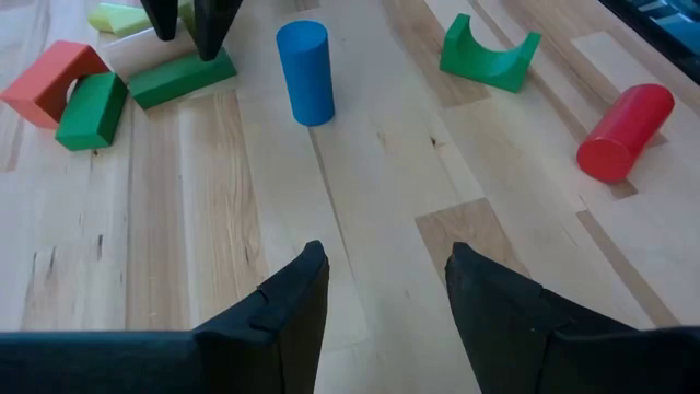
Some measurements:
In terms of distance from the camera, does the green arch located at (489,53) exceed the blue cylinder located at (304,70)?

Yes

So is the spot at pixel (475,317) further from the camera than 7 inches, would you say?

No

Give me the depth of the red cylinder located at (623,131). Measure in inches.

7.8

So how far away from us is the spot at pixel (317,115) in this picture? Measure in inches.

9.4

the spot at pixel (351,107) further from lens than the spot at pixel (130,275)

Yes

